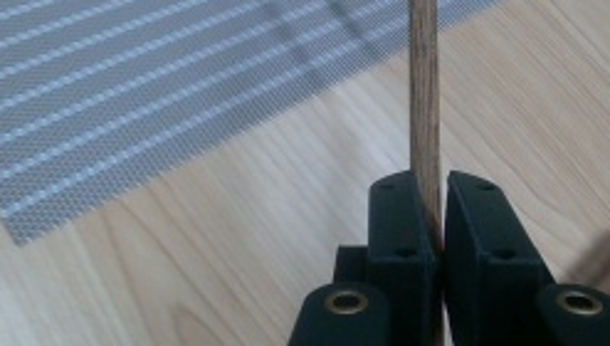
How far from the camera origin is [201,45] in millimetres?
217

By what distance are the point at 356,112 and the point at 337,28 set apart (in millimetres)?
43

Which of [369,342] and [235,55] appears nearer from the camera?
[369,342]

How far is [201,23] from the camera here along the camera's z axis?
0.222m

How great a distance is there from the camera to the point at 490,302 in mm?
74

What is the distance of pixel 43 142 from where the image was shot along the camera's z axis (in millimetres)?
191

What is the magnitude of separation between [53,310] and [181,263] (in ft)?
0.122

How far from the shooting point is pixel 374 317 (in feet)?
0.224

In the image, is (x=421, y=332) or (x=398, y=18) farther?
(x=398, y=18)

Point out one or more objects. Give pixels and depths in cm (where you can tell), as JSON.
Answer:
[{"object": "stick", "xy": [423, 48]}, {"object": "placemat", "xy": [223, 38], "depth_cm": 22.0}]

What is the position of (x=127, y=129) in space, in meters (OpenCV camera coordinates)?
(-0.060, -0.015, 0.195)

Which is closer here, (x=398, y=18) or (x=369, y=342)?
(x=369, y=342)

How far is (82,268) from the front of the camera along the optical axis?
0.170 meters

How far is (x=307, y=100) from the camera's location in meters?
0.208

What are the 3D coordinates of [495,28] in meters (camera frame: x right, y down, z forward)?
(0.086, -0.066, 0.236)

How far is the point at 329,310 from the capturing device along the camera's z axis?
0.231 ft

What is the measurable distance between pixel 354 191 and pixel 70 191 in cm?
9.2

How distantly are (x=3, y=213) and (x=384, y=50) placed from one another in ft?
0.484
